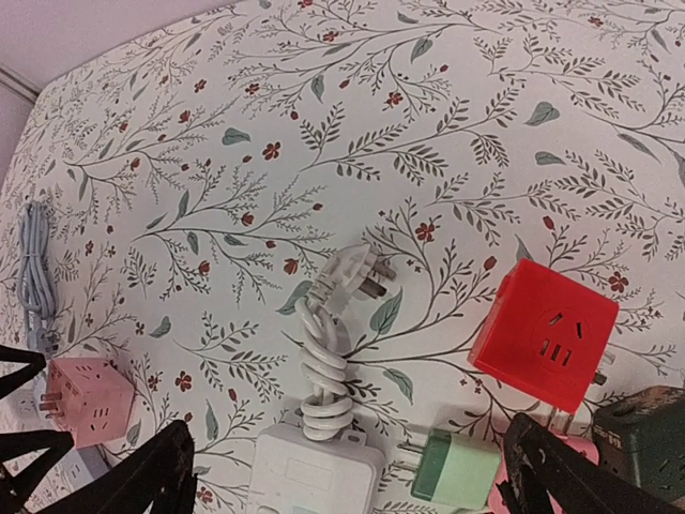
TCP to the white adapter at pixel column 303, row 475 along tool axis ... 56 millimetres
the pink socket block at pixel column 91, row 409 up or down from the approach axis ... down
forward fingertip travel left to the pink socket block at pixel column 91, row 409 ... 93 millimetres
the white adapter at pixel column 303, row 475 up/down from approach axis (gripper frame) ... 113 millimetres down
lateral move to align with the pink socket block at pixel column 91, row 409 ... 204 millimetres to the left
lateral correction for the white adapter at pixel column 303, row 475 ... left
